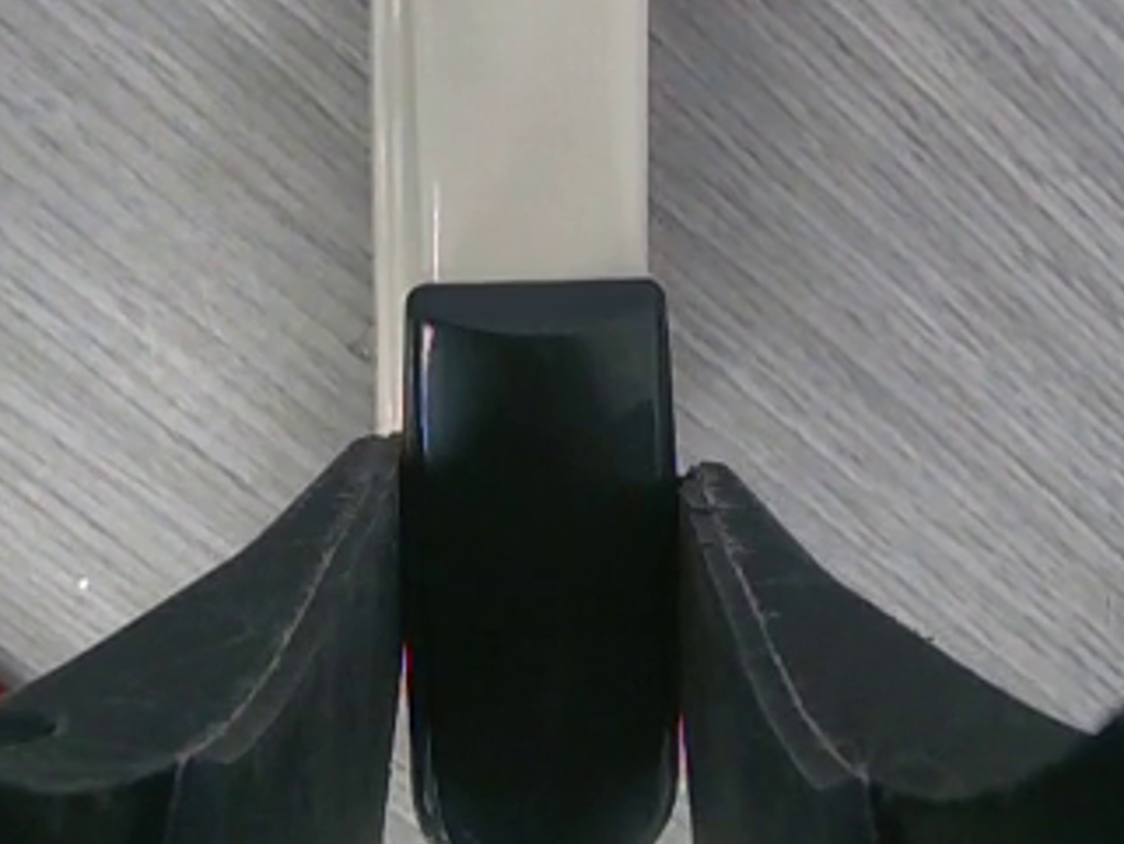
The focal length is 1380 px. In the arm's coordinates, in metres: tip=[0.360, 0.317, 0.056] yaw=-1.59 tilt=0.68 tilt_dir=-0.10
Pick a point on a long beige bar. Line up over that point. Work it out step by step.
Long beige bar: pixel (516, 5)
Going straight down, the gripper lands at: (539, 479)
Offset right in the image: about -0.003 m
Offset up in the image: about 0.050 m
Image right, in the arm's axes = (cos(yaw), sin(yaw)) = (cos(-1.59), sin(-1.59)) = (-0.019, -1.000)
Image up, in the arm's axes = (-sin(yaw), cos(yaw)) = (1.000, -0.019)
Move = offset right * image right + offset up * image up = -0.003 * (-0.019, -1.000) + 0.050 * (1.000, -0.019) = (0.050, 0.002) m
Target = tip + move = (0.360, 0.317) + (0.050, 0.002) = (0.410, 0.319) m
Length of the move = sqrt(0.050^2 + 0.002^2) = 0.050 m
Lined up before the move (within 0.02 m)? 0.050 >= 0.02, so no
